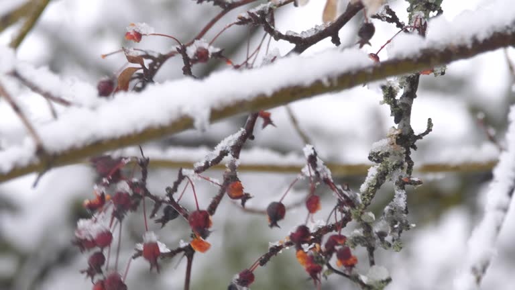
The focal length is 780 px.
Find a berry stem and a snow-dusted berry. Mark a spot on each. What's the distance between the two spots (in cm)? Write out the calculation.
Berry stem: pixel (119, 247), depth ≈ 38.5 cm
Snow-dusted berry: pixel (151, 249), depth ≈ 37.3 cm
Difference in the image plane ≈ 1.7 cm
Depth difference = 38.5 − 37.3 = 1.2 cm
Distance = √(difference in the image plane² + depth difference²) = √(1.7² + 1.2²) = 2.1 cm
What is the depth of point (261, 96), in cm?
30.8
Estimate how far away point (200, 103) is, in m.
0.306
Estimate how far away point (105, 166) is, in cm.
35.4
